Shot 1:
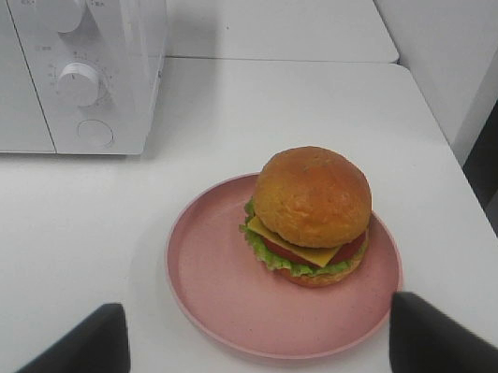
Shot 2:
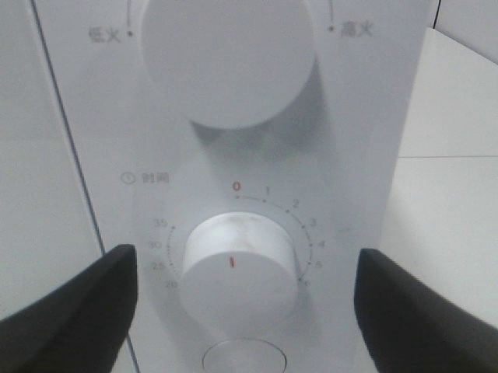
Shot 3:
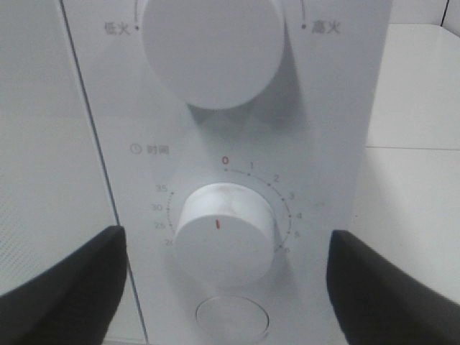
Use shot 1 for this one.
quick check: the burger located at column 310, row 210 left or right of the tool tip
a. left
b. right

b

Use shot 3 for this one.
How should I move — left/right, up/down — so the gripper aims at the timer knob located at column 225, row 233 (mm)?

2 millimetres to the left, then 6 millimetres up

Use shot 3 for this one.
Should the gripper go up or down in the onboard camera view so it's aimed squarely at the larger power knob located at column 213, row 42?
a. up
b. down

a

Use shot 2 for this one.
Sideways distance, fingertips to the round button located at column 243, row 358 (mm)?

2 millimetres to the left

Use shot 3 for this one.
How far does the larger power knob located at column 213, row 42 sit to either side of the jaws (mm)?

5 millimetres to the left

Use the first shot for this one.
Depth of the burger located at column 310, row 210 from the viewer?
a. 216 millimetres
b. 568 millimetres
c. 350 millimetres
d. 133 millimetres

c

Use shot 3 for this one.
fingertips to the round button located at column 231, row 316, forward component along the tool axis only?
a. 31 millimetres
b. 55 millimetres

a

